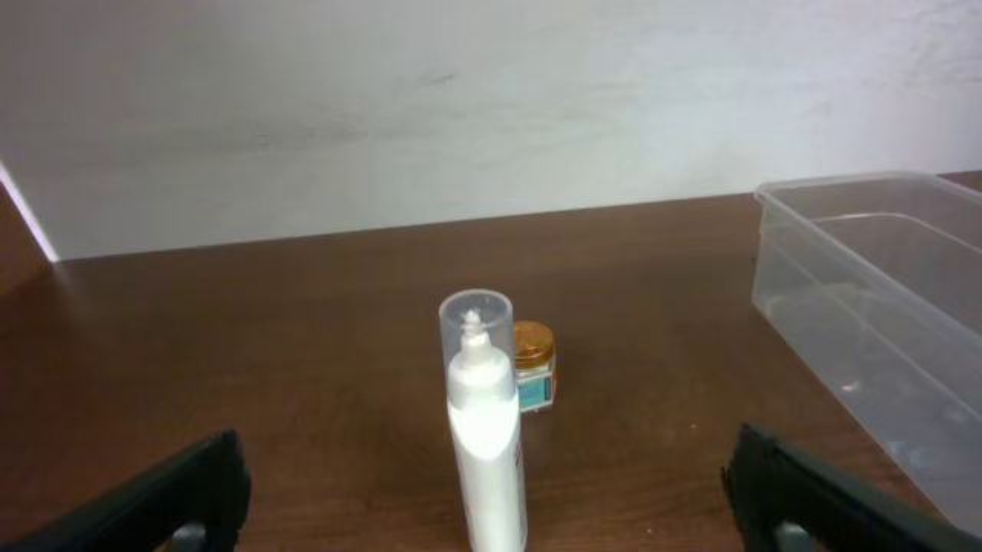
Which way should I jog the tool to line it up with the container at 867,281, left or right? right
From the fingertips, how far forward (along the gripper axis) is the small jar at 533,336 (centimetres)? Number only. 19.8
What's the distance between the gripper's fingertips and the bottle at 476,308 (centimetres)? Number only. 10.0
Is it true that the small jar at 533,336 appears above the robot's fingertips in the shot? yes
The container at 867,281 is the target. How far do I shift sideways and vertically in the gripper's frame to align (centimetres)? right by 21.0, down by 5.1
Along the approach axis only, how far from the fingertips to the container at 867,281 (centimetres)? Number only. 17.6
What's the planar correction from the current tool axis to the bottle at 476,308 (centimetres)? left by 0.5, down by 2.4
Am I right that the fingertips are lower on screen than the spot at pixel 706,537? no
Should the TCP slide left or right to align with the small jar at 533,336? right
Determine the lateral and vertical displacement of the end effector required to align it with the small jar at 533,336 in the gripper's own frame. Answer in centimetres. right by 2.6, down by 10.1
